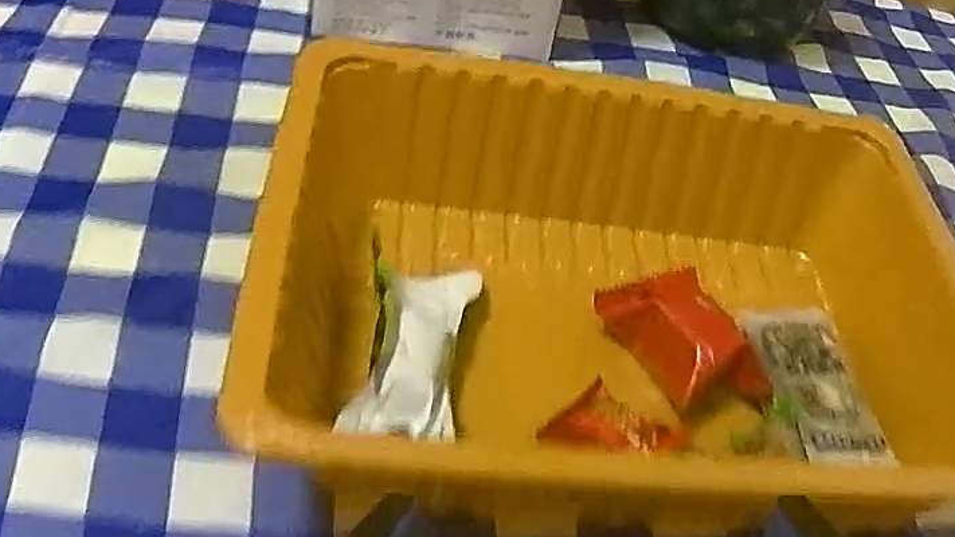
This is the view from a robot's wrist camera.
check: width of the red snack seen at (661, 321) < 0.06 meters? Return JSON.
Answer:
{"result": true}
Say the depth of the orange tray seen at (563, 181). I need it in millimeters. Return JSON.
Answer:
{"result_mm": 439}
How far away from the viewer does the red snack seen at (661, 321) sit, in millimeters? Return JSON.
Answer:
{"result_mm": 382}
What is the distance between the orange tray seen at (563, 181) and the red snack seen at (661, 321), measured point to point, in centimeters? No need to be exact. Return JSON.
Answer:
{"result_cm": 9}
